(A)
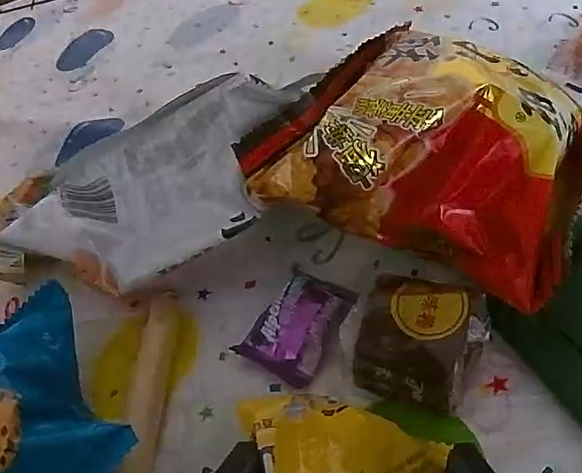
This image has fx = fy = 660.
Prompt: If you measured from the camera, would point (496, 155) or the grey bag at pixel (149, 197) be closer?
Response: point (496, 155)

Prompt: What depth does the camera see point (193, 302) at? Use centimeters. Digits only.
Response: 23.0

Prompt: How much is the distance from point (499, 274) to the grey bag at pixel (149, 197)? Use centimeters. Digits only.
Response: 12.0

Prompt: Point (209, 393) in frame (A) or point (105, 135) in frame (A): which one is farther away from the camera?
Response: point (105, 135) in frame (A)

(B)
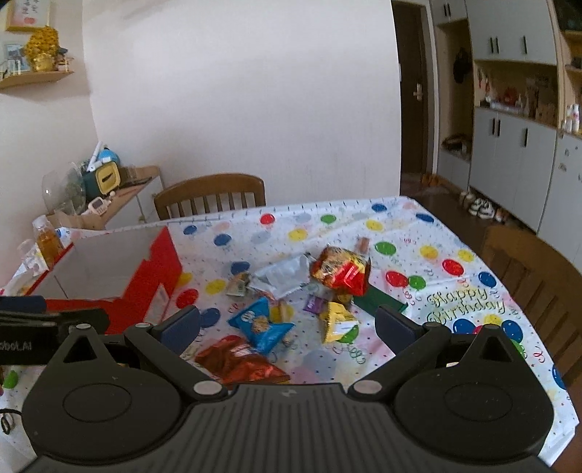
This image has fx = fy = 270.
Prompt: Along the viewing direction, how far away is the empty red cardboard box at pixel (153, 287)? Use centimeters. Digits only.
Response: 40.1

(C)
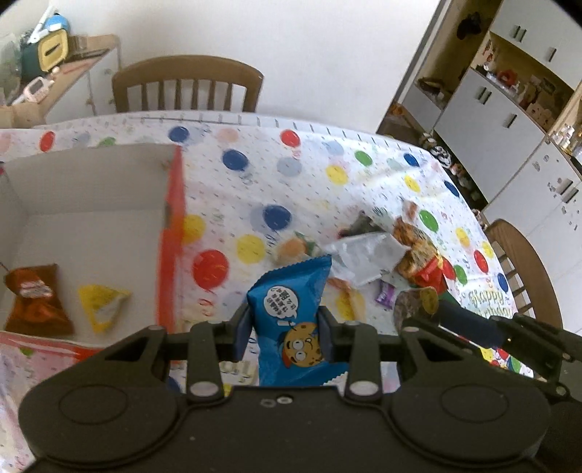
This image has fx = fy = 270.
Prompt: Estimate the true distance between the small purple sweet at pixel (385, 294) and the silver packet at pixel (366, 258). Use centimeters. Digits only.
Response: 6.0

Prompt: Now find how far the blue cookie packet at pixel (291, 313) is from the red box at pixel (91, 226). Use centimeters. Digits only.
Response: 31.5

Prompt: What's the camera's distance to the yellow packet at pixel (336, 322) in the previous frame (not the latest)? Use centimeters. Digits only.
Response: 34.1

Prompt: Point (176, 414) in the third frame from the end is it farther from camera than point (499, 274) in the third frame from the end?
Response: Yes.

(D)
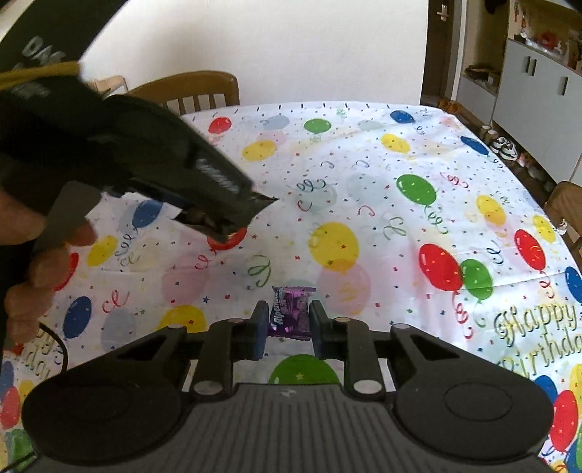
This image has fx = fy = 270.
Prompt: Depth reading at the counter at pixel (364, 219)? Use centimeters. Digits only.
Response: 23.7

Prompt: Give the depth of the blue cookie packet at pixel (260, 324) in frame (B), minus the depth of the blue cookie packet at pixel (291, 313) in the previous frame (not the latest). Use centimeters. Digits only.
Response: 21.8

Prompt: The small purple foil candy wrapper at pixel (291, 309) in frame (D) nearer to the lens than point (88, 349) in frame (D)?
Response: Yes.

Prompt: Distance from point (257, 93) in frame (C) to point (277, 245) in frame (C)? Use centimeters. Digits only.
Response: 55.8

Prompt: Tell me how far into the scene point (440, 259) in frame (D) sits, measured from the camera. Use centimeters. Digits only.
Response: 20.0

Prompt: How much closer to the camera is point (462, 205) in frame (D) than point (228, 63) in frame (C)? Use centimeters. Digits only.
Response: 37.3

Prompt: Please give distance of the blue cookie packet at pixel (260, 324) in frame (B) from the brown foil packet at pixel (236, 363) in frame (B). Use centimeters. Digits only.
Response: 7.8

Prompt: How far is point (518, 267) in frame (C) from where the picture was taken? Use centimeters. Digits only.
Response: 52.0

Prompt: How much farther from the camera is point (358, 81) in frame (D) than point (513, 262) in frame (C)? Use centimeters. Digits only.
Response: 40.7

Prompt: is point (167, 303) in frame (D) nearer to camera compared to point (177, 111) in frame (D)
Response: Yes.

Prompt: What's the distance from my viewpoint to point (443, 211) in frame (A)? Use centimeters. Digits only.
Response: 17.5

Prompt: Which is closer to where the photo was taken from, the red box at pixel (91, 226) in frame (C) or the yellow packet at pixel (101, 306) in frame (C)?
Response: yellow packet

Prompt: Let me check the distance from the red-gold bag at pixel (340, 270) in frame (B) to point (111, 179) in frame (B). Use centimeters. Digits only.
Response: 115.6

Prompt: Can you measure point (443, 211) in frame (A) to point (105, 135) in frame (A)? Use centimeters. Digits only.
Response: 21.1

